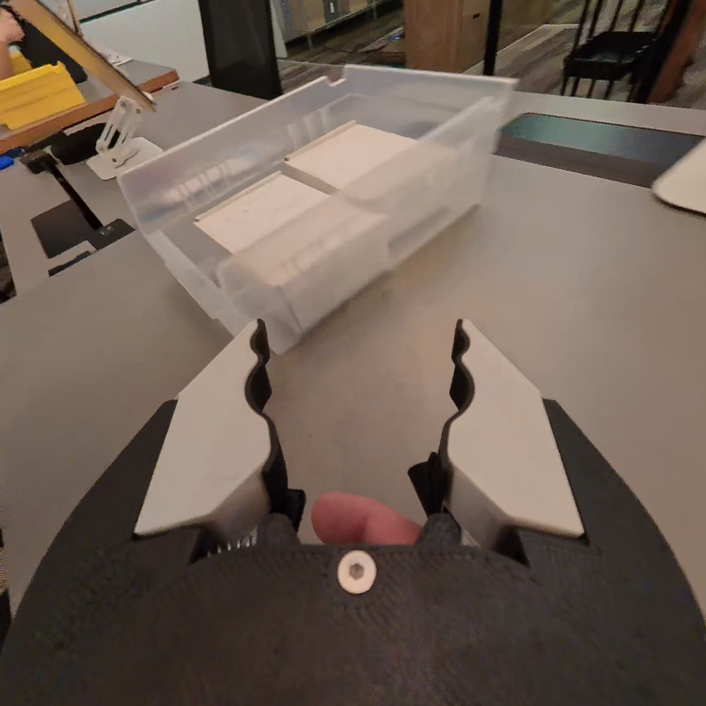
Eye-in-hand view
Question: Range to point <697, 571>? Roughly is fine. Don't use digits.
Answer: Fourteen centimetres

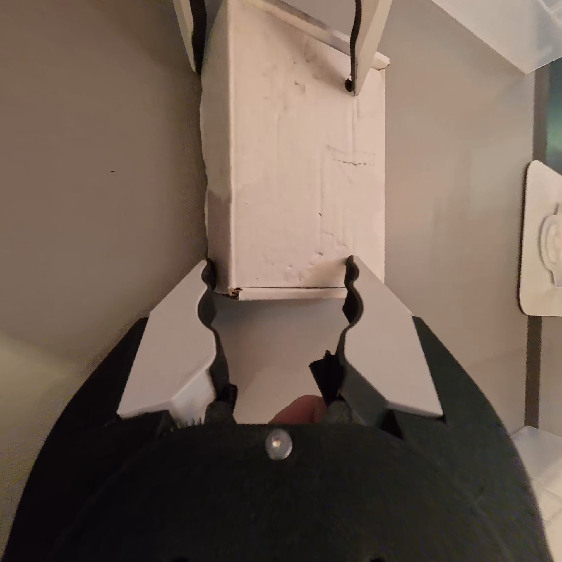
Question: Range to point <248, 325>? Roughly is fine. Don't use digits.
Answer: Seventeen centimetres

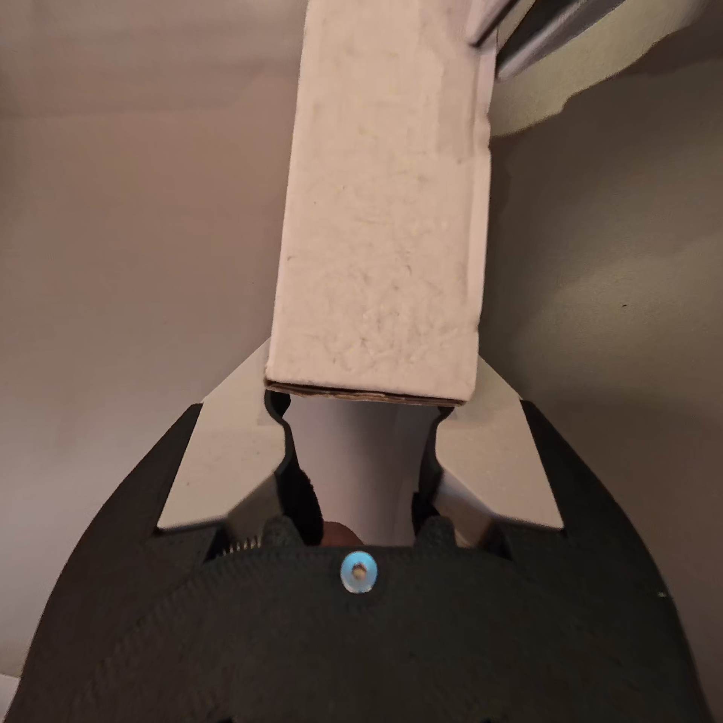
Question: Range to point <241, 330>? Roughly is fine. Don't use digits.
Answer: Twenty centimetres

